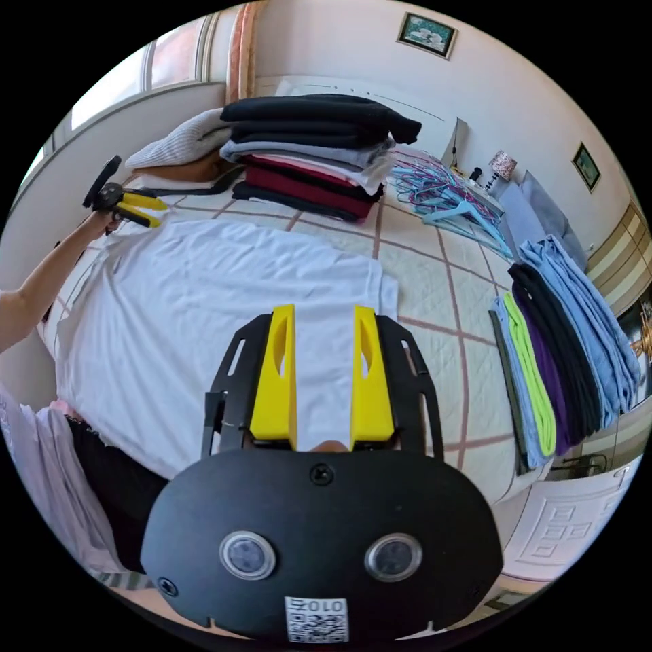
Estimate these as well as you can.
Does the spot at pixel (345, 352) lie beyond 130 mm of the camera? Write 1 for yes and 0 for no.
1
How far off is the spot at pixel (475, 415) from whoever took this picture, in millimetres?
230 mm from the camera.
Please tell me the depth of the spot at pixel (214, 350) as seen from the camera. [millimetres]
I'd estimate 217 mm.
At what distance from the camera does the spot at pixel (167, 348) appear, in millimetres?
About 205 mm.
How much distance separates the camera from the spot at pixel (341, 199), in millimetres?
The camera is 315 mm from the spot at pixel (341, 199).
